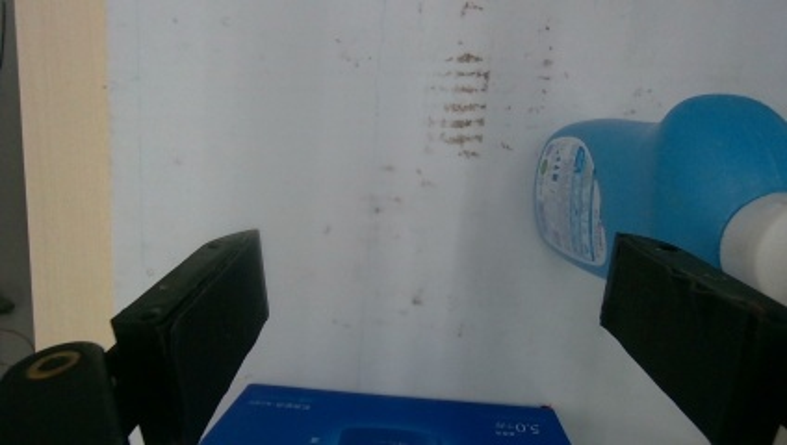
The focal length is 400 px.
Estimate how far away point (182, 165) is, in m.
0.304
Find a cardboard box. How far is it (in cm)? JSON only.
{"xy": [277, 414], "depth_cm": 29.1}
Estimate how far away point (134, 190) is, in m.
0.309
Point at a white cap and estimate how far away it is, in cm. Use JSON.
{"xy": [752, 253], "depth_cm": 11.1}
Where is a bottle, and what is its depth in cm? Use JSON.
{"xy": [676, 180], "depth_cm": 13.4}
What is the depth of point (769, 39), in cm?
26.8
